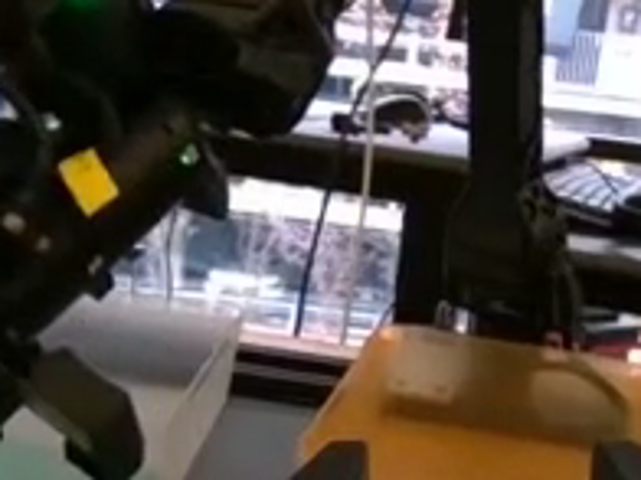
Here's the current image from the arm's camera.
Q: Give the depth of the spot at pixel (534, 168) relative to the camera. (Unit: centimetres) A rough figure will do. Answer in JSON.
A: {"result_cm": 67}
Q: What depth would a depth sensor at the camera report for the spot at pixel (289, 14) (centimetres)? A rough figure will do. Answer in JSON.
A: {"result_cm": 46}
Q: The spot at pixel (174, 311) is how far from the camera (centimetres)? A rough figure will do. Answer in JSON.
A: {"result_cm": 76}
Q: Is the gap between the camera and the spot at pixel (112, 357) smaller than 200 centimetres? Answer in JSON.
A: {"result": true}
